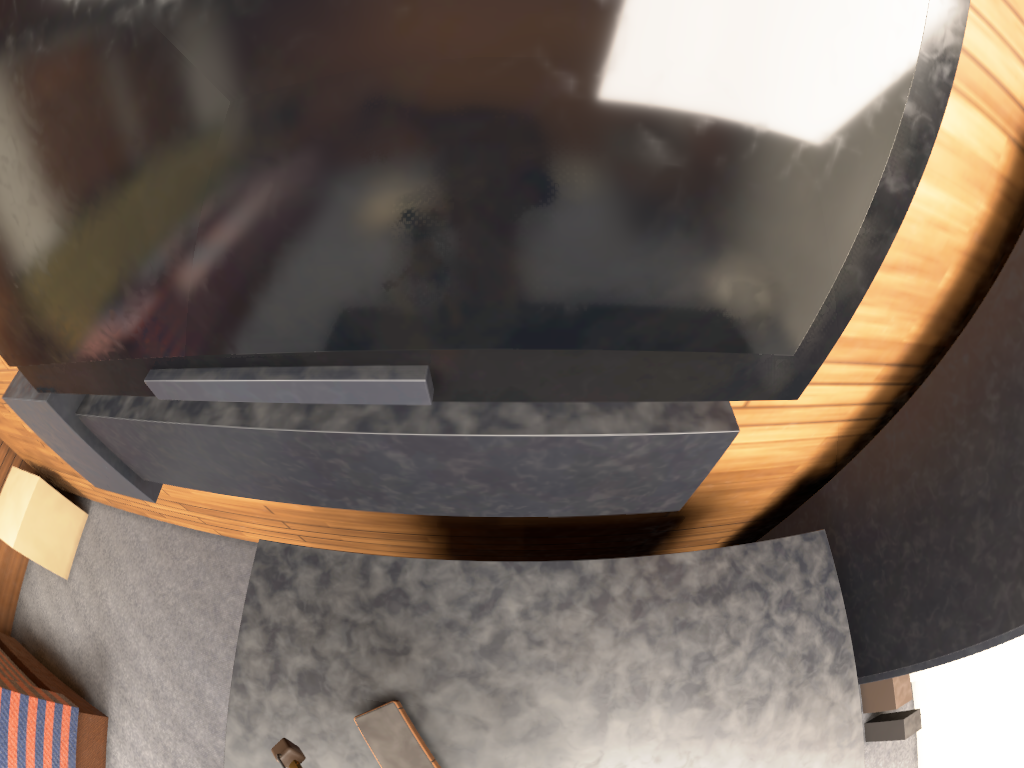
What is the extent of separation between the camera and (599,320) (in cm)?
30.8

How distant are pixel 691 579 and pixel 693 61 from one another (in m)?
0.74

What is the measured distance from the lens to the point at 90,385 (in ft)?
1.42

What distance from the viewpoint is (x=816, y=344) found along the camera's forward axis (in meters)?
0.37

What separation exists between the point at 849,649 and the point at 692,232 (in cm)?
85.5

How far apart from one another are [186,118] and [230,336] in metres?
0.20

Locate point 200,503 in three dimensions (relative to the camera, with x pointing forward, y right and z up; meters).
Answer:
(1.257, -1.209, -0.464)

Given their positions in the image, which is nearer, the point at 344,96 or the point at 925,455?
the point at 344,96

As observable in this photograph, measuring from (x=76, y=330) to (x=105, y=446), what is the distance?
0.55 m

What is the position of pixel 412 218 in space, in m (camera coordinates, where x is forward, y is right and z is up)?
(0.243, -0.063, 0.104)

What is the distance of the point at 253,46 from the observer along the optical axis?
14.5cm

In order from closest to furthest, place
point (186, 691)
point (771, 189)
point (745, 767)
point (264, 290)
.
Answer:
1. point (771, 189)
2. point (264, 290)
3. point (745, 767)
4. point (186, 691)

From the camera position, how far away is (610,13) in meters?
0.15

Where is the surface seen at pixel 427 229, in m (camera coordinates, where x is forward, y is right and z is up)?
(0.250, -0.054, 0.099)

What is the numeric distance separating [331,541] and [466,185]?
154.2 centimetres

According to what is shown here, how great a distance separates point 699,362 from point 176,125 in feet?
1.61

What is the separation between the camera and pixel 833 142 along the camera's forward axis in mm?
180

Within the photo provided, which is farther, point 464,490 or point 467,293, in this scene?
point 464,490

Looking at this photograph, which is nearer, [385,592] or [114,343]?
[114,343]

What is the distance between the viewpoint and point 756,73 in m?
0.16

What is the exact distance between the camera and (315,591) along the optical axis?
2.053 ft

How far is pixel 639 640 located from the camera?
1.899 feet

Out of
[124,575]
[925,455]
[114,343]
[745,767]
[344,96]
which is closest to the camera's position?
[344,96]
